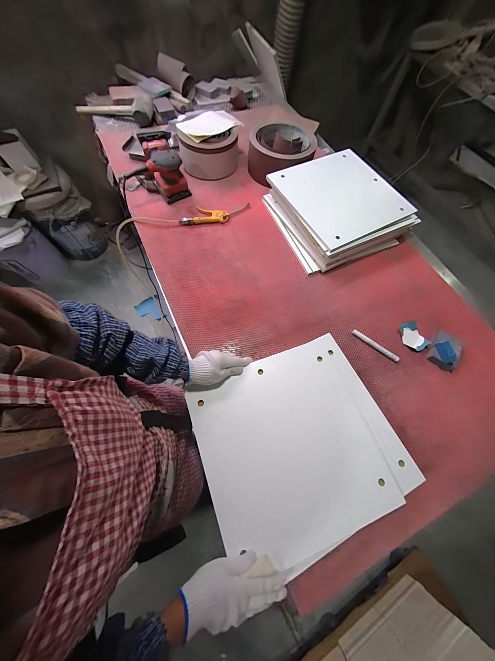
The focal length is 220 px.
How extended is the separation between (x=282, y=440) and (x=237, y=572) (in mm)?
260

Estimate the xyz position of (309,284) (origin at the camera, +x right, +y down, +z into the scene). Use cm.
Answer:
(20.4, -15.2, 73.4)

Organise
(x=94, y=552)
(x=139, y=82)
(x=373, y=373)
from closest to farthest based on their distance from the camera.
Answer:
(x=94, y=552) < (x=373, y=373) < (x=139, y=82)

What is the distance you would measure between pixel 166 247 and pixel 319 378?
64.5 centimetres

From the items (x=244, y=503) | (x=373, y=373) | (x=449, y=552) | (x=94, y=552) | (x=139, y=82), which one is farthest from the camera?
(x=139, y=82)

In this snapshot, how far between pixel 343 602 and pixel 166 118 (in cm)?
227.4

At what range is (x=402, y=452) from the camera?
0.510 meters

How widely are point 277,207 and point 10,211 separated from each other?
4.480ft

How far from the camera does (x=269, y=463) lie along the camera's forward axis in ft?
1.839

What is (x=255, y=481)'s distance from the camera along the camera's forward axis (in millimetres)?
543

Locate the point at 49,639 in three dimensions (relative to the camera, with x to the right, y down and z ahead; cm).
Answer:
(-13.7, 21.3, 15.4)

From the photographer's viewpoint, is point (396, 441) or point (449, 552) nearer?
point (396, 441)

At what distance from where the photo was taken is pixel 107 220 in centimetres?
165.6

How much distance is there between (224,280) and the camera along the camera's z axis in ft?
2.376

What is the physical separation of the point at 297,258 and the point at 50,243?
1556mm

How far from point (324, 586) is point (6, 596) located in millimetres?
545

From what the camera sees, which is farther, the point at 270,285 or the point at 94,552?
the point at 270,285

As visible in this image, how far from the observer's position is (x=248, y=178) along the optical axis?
36.17 inches

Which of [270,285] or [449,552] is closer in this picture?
[270,285]

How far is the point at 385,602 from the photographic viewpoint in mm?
804

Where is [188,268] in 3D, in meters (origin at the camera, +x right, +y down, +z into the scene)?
(-0.195, -0.205, 0.739)

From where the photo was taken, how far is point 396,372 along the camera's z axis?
0.628 metres

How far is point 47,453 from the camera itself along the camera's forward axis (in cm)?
18.6
